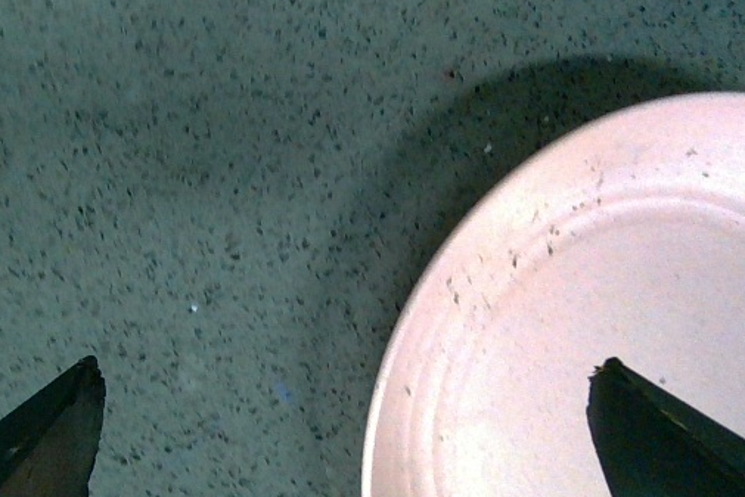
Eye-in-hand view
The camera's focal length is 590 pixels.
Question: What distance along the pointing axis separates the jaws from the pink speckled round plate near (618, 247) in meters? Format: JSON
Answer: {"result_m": 0.097}

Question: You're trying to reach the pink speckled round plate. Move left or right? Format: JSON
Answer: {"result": "right"}

